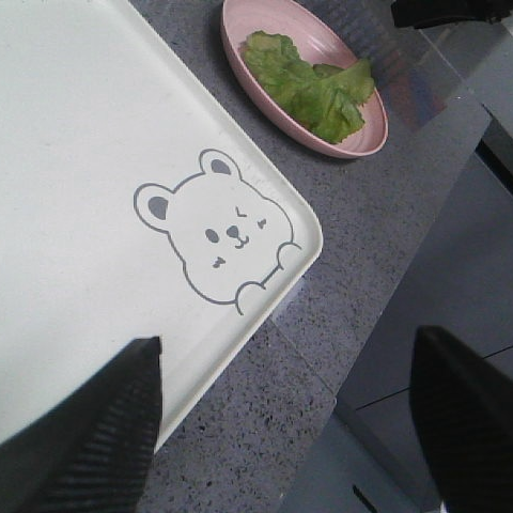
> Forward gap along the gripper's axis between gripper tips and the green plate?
The camera can't see the green plate from here.
